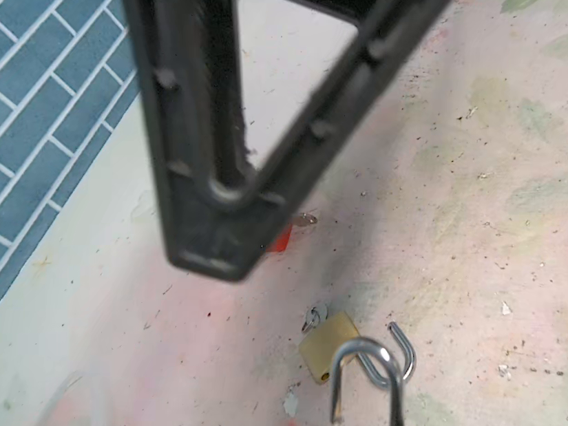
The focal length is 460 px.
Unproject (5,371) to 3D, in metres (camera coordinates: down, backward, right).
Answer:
(0.132, -0.476, -0.245)

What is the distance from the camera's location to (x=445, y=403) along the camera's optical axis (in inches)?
9.26

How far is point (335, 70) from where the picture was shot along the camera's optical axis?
0.241 ft

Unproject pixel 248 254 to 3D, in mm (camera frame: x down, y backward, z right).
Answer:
(7, -89, -6)

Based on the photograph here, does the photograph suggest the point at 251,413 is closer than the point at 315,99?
No

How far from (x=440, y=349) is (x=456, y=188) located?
10.3 centimetres

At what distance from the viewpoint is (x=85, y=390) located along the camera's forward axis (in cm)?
40.1

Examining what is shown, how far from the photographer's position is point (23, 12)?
60.3 centimetres

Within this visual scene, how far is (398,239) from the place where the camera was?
0.30m

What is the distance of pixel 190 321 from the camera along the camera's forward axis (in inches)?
14.78

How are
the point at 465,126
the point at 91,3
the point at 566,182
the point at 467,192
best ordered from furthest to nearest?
the point at 91,3 > the point at 465,126 > the point at 467,192 > the point at 566,182

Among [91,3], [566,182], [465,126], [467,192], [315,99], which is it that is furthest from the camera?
[91,3]

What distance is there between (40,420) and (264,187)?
1.334 feet

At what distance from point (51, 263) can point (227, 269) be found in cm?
50.7

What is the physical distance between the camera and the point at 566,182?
25.7 centimetres

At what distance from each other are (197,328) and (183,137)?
0.30m

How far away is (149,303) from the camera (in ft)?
1.36

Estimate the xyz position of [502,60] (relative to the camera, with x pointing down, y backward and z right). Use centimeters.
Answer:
(-11.2, -33.8, 17.4)

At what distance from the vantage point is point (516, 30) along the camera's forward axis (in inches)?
13.71

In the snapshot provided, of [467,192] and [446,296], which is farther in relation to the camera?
[467,192]

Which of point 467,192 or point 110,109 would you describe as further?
point 110,109

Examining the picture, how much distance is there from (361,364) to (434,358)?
0.04 metres

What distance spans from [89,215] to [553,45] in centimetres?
49.0
